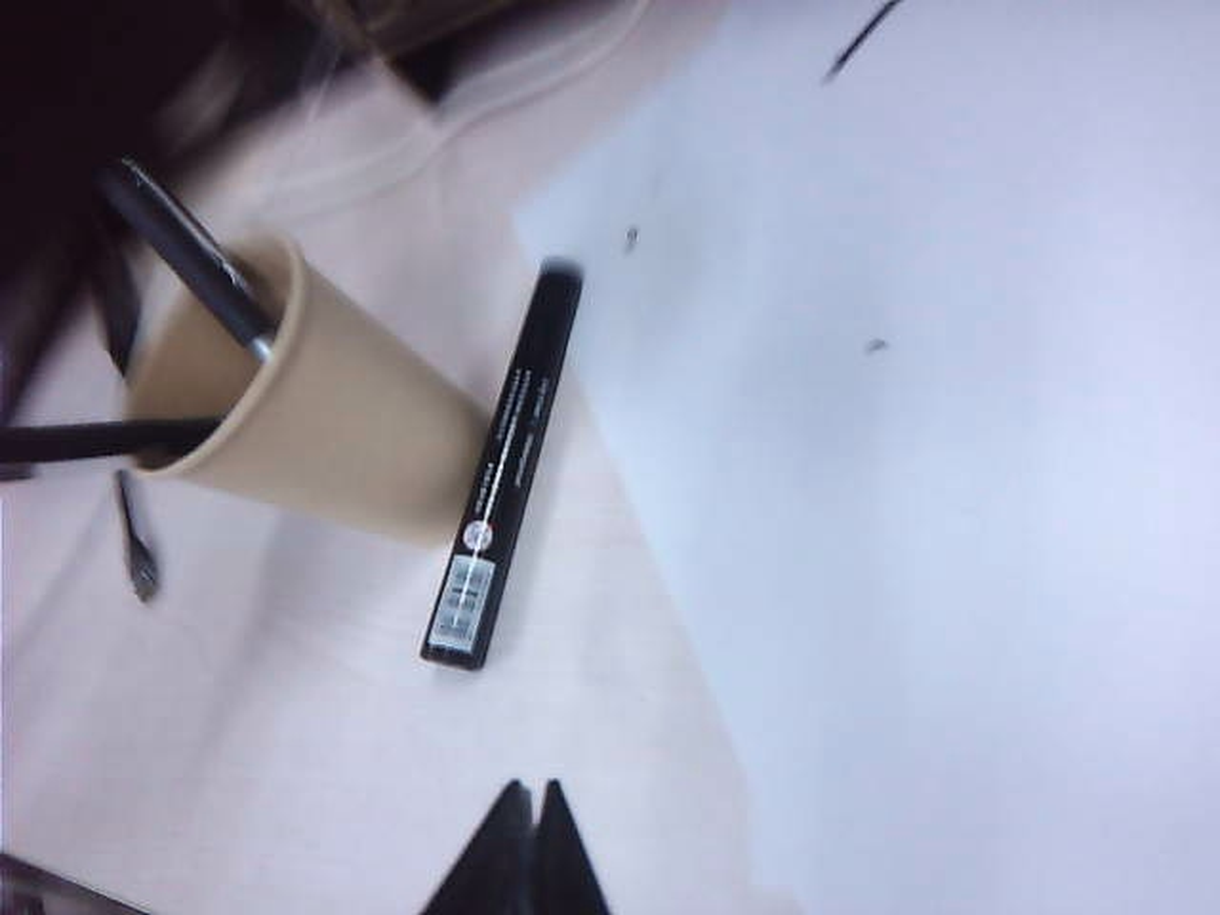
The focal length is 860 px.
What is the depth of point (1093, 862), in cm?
15.5
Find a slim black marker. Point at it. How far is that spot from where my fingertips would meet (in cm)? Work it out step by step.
Where the fingertips would meet: at (539, 792), depth: about 9.6 cm
Slim black marker: at (467, 605), depth: about 25.0 cm
Forward = object depth - fingertip depth = 25.0 - 9.6 = 15.4 cm
Right of the fingertips: about -3.5 cm
Down from the fingertips: about 0.6 cm
Distance = sqrt(forward^2 + right^2 + down^2) = sqrt(15.4^2 + (-3.5)^2 + 0.6^2) = 15.8 cm
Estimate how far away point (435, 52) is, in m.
0.41
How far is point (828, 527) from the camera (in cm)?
21.1
